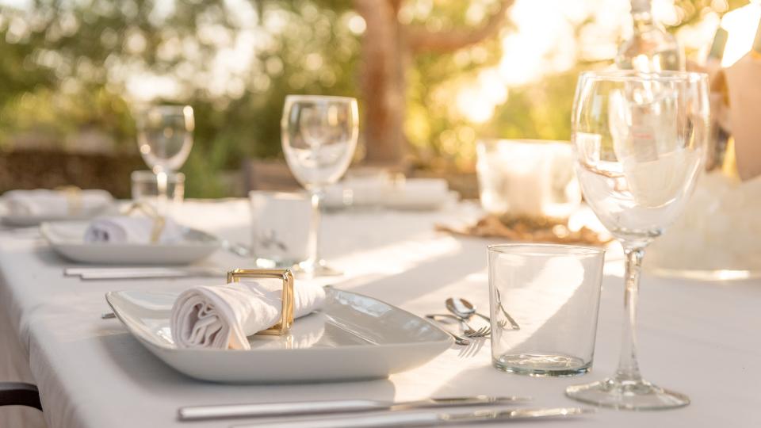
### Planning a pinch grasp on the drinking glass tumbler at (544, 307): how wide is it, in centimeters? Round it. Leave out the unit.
7

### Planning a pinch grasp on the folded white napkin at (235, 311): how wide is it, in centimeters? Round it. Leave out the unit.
4

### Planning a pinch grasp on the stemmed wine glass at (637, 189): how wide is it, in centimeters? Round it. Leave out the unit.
7

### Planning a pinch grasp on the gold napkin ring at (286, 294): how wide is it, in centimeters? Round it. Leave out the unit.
5

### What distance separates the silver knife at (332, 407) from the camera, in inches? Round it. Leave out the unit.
34

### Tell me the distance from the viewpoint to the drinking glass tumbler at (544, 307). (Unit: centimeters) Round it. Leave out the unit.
100

